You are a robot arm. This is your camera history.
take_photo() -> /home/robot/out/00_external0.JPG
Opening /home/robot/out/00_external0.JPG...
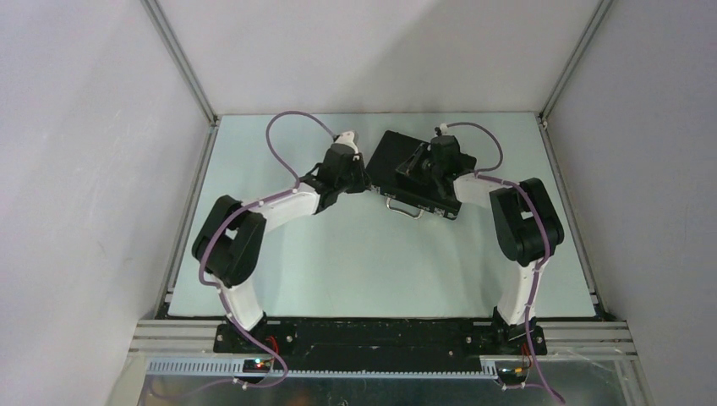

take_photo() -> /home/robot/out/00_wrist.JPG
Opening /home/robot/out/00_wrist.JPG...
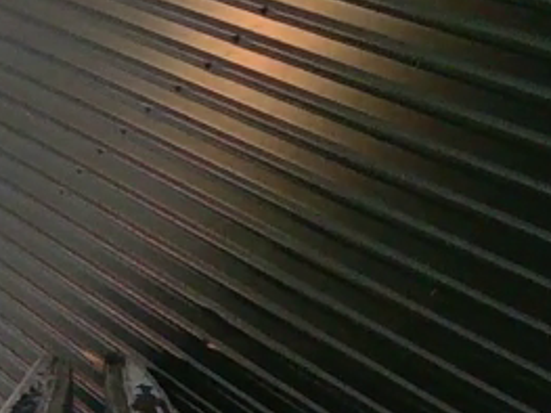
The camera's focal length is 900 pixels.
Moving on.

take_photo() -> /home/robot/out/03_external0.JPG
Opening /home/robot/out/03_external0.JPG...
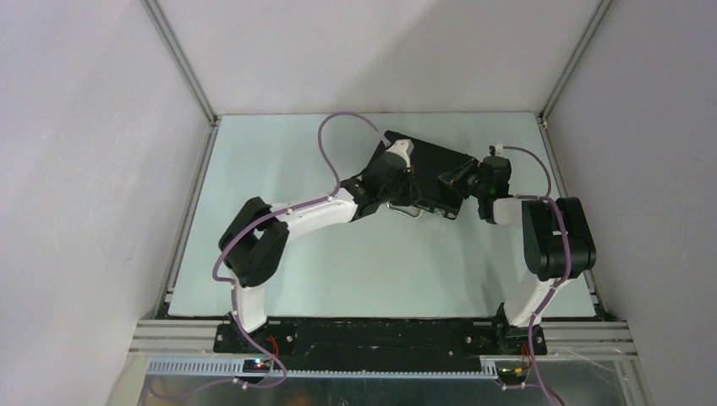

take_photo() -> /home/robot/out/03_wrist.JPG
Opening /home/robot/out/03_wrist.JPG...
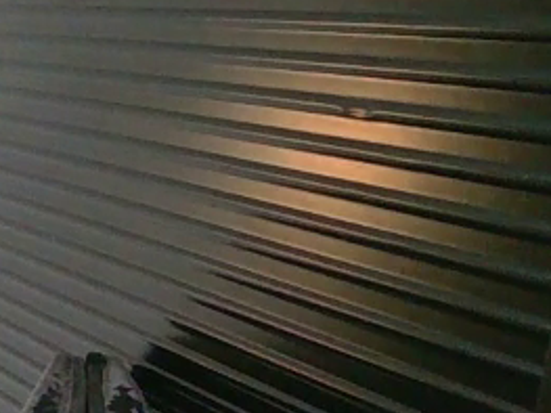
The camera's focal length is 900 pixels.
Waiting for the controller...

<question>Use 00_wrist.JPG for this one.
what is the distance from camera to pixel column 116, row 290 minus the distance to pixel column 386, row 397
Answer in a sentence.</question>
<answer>It's 2.7 cm farther away.</answer>
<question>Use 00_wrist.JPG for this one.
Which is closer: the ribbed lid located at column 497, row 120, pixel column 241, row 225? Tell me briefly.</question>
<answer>The ribbed lid located at column 497, row 120.</answer>
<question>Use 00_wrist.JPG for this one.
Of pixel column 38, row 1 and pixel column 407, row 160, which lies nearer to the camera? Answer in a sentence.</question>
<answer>The closer one is pixel column 407, row 160.</answer>
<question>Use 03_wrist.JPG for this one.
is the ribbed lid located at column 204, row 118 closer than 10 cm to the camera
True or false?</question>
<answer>false</answer>
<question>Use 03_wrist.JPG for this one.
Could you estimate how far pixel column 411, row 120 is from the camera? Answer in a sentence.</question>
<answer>I'd estimate 10.9 cm.</answer>
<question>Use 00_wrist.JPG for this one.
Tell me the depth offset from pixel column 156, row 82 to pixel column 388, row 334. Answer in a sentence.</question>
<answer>Depth difference is -2.3 cm.</answer>
